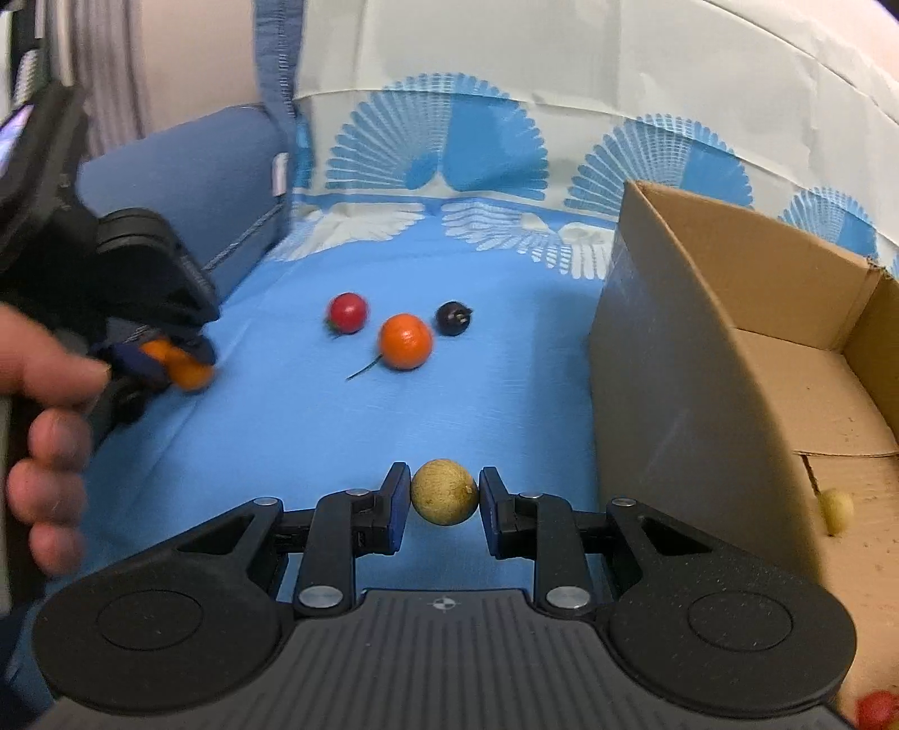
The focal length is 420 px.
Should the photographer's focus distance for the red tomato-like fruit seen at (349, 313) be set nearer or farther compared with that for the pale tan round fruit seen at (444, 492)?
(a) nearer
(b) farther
(b) farther
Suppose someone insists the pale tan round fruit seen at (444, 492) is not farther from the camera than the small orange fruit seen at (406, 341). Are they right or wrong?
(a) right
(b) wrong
(a) right
